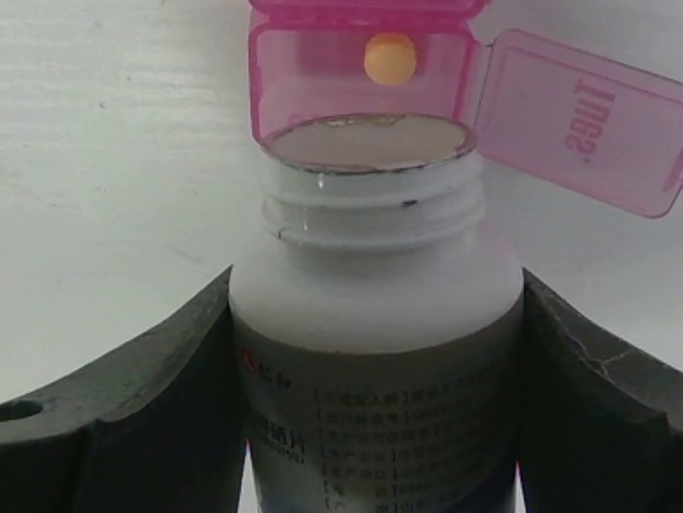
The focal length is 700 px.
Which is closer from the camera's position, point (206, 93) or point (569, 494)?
point (569, 494)

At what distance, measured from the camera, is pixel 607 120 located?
0.112 metres

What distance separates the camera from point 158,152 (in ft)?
0.510

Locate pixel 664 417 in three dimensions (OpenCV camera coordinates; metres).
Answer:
(0.033, 0.016, 0.070)

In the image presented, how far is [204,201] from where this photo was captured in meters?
0.167

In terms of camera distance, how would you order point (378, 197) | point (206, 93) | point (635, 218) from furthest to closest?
point (635, 218)
point (206, 93)
point (378, 197)

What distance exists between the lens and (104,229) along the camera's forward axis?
0.173 m

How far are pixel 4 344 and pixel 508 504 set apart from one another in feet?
0.492

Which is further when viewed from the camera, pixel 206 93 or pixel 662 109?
pixel 206 93

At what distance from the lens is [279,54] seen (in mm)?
113

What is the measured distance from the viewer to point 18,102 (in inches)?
5.69

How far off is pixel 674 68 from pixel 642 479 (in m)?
0.106

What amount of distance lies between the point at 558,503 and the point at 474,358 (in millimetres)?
24

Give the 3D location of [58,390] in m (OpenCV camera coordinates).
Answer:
(-0.034, 0.016, 0.087)

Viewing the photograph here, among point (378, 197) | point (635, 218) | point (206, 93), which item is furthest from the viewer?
point (635, 218)

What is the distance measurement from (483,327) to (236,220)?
8.6cm

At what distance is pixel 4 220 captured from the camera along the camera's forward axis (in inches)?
6.66

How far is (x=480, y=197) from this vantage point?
0.347 ft

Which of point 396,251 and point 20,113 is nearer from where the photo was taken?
point 396,251

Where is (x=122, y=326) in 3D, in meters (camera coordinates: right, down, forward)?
(-0.061, 0.019, 0.202)

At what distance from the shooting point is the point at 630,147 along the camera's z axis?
4.46 inches

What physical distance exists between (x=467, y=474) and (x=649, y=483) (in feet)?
0.153

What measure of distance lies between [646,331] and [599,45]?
0.114 metres
